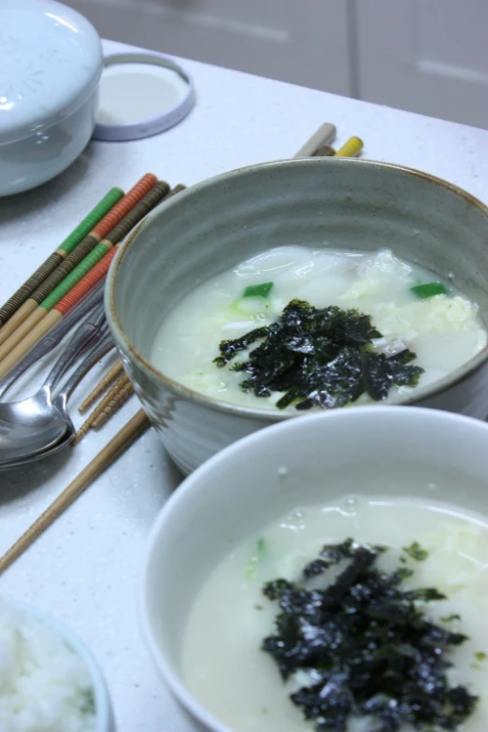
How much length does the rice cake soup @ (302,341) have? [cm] 12.0 cm
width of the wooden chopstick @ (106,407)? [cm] 0.7 cm
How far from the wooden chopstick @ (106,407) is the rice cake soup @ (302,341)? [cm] 9.0 cm
